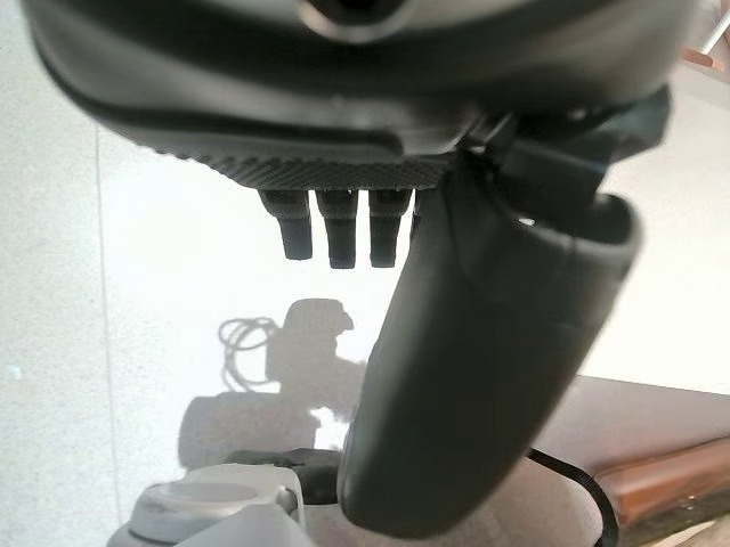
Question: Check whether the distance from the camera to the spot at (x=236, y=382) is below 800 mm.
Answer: yes

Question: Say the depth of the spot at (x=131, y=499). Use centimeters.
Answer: approximately 46.3 cm

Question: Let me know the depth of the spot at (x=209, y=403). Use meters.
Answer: approximately 0.513 m

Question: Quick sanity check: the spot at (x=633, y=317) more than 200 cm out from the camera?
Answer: no

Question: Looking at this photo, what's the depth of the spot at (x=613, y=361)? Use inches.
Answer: approximately 31.6 in

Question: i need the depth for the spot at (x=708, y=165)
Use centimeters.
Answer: approximately 105.8 cm

